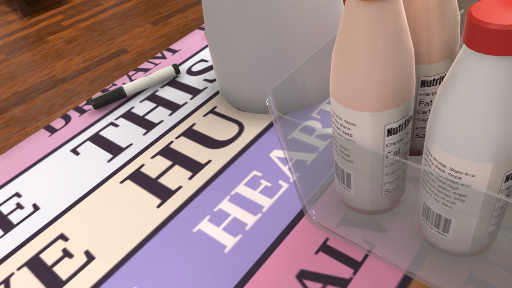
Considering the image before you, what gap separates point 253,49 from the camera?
0.48 m

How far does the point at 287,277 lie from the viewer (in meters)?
0.36

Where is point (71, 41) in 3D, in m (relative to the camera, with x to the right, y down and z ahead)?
(-1.140, -0.633, 2.633)

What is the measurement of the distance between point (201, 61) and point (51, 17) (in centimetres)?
279.9

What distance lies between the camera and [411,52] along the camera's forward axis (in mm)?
297

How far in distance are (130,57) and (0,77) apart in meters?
0.77

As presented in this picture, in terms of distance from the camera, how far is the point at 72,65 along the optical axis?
238.7 cm

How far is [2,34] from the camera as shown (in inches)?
114.47

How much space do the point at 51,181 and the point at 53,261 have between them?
124mm

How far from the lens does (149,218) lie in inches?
17.30

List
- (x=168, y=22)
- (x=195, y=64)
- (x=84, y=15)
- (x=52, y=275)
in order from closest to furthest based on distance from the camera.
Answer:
(x=52, y=275), (x=195, y=64), (x=168, y=22), (x=84, y=15)

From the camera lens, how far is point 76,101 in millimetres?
2089

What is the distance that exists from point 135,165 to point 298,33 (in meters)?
0.24

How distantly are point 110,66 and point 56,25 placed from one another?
2.884ft

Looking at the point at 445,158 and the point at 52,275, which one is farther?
the point at 52,275

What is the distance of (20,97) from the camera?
2.21 m

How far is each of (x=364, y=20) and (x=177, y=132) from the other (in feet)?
1.05

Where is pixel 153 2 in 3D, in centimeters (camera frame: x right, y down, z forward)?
(-69.5, -96.0, 289.1)

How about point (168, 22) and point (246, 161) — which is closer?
point (246, 161)

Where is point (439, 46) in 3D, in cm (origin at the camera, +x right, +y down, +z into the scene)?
(15.2, -8.1, 35.3)

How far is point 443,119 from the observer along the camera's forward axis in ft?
0.91

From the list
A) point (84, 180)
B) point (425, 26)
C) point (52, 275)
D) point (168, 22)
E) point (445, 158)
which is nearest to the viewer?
point (445, 158)

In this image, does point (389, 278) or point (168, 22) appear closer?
point (389, 278)
